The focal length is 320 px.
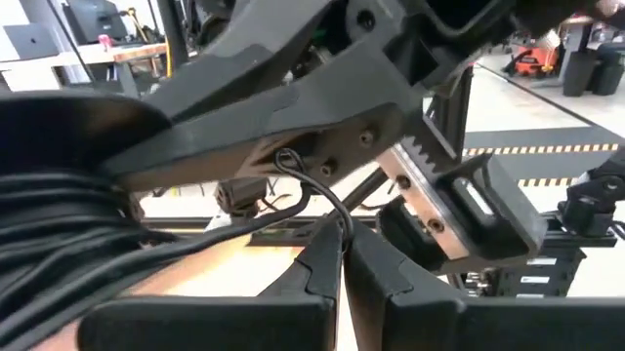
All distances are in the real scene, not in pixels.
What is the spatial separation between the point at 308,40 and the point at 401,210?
81 millimetres

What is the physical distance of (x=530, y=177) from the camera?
2103 mm

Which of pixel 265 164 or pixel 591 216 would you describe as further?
pixel 591 216

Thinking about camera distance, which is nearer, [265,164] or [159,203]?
[265,164]

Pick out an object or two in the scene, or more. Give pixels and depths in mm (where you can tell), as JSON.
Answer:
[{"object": "small curl", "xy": [288, 159], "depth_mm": 104}, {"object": "cord", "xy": [341, 207]}]

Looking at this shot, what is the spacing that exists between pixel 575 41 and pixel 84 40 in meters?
5.382

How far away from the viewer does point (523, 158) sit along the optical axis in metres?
2.346

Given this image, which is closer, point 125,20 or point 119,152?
point 119,152

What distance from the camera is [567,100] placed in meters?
3.394

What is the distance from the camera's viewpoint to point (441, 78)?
11.0 cm

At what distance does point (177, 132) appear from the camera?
72mm

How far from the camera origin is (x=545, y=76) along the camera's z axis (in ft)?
13.603

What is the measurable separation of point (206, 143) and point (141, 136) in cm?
1.4

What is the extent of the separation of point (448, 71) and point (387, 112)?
35 mm

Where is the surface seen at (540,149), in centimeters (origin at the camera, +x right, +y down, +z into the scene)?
(176.2, -22.5, 244.6)

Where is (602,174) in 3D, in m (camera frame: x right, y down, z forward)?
(0.438, -0.007, 0.477)

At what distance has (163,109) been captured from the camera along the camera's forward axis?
2.86 inches

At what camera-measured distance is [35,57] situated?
2.439m
